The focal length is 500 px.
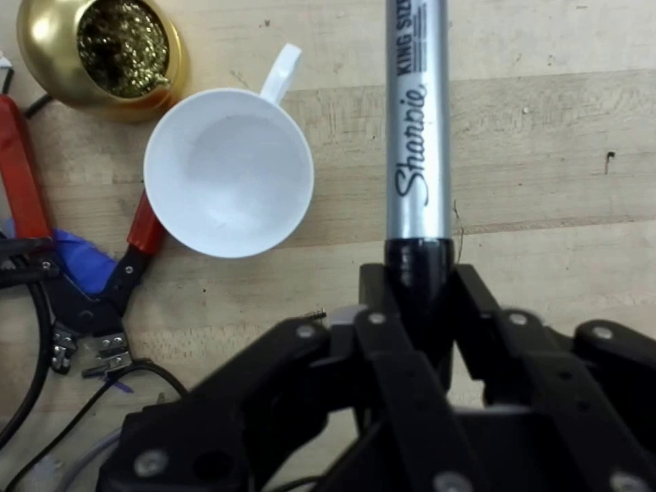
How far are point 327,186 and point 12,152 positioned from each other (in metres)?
0.176

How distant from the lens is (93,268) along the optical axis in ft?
0.979

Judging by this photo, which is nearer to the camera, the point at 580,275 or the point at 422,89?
the point at 422,89

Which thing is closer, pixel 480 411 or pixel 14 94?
pixel 480 411

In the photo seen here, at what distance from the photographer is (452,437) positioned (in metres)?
0.079

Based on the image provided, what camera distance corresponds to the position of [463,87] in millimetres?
296

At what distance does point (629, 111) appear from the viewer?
30.4 cm

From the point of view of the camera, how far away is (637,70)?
0.985ft

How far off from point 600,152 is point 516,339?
23.7cm

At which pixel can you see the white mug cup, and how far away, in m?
[230,173], 0.287 m

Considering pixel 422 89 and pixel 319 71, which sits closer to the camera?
pixel 422 89

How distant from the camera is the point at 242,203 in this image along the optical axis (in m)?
0.289

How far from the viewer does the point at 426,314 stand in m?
0.153

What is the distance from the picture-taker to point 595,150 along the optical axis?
1.008 ft

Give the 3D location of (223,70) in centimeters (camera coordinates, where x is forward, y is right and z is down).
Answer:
(28.7, -6.0, -10.1)

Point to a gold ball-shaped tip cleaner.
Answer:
[101,55]

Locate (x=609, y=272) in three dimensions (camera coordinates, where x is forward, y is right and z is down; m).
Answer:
(0.321, 0.180, 0.017)

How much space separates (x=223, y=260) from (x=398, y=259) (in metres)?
0.171

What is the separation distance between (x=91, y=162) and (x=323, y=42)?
0.496 feet
